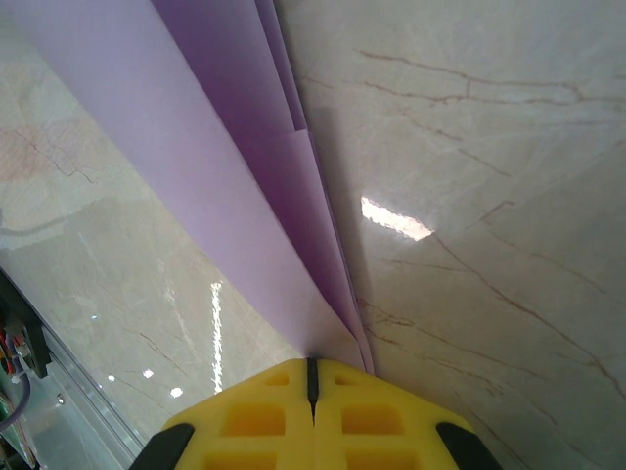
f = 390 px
front-most of the point at <453, 219>, the point at <320, 352>: The point at <453, 219>.
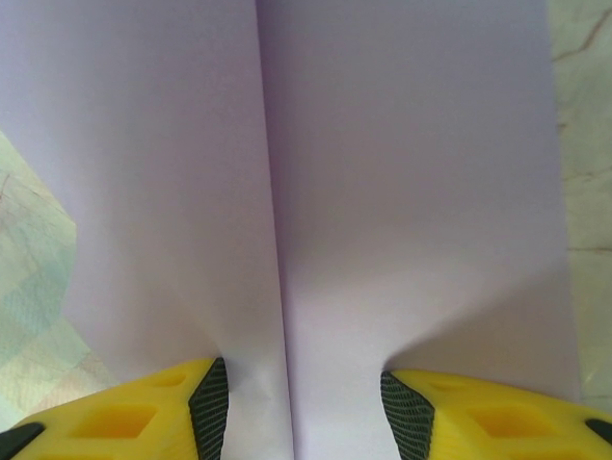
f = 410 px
front-most of the point at <459, 111>, the point at <208, 235>: The point at <459, 111>.
